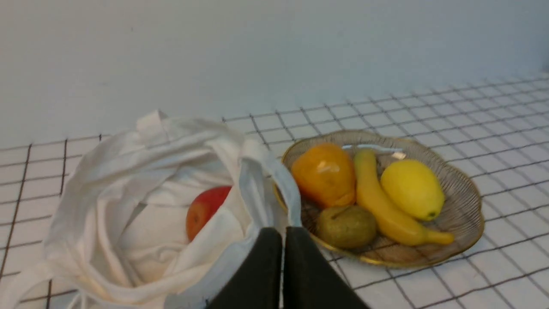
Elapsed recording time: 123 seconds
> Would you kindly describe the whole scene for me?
A white surface with dark grid lines holds a round, shallow basket containing yellow, orange and greenish-brown fruit. Next to it is a crumpled white bag with a round red item visible inside. A plain pale wall is behind them, and the dark tips of a gripper show at the bottom edge.
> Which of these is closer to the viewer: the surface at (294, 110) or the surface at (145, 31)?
The surface at (145, 31)
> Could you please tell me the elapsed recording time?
123 seconds
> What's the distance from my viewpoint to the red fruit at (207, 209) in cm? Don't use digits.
Thirty-eight centimetres
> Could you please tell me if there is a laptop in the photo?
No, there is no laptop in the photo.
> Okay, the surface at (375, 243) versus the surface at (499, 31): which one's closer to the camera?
The surface at (375, 243)
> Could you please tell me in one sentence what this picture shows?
A shallow basket of fruit and a white bag with a red item in it sit on a white surface with a dark grid pattern, with a dark gripper at the bottom edge.
